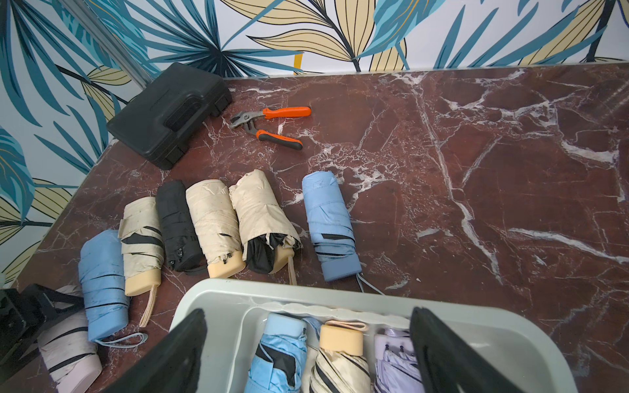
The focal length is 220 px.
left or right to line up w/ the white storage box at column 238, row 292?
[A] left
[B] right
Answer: [A] left
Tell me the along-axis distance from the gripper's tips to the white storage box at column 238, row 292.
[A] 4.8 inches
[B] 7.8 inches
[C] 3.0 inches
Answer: [C] 3.0 inches
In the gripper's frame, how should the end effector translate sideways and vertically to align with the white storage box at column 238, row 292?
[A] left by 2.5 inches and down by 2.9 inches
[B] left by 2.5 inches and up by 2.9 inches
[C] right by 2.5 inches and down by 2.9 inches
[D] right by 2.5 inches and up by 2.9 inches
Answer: [A] left by 2.5 inches and down by 2.9 inches
